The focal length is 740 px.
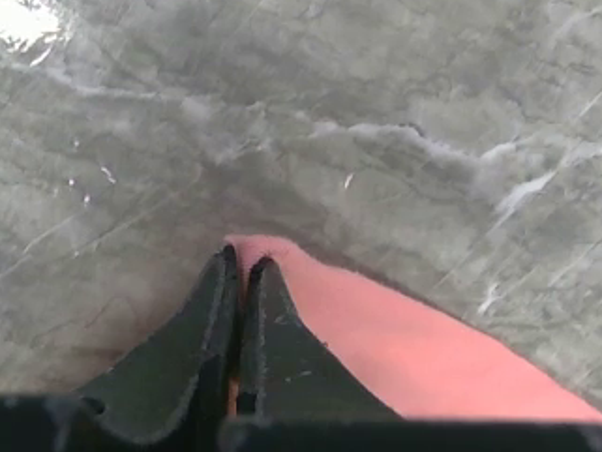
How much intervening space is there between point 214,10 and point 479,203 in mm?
95

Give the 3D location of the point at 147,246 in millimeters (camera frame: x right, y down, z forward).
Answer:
(-41, 5, 194)

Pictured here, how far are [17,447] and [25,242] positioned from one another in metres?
0.163

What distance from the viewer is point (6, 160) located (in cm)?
18.0

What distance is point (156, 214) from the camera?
0.193m

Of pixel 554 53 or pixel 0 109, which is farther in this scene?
pixel 554 53

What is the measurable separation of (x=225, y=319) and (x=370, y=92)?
109 mm

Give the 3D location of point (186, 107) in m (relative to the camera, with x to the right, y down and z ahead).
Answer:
(-0.030, -0.031, 0.189)

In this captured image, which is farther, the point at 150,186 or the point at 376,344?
the point at 376,344

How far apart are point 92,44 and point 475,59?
106 millimetres

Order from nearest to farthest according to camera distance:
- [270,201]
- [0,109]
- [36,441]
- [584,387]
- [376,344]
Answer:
[36,441]
[0,109]
[270,201]
[376,344]
[584,387]

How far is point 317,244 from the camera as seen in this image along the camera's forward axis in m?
0.207

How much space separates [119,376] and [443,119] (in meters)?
0.146

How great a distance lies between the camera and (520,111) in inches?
8.52

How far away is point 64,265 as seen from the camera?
0.620 ft

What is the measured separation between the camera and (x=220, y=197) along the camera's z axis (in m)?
0.197

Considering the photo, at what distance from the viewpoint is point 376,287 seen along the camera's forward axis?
215mm

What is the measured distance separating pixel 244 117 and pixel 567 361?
13.1 centimetres

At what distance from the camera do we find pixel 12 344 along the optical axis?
0.622 feet

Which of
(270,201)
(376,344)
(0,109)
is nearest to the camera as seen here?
(0,109)

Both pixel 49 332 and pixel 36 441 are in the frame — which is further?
pixel 49 332

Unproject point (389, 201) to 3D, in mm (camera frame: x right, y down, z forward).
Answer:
(25, -7, 211)

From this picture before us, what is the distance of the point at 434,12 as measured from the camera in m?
0.203
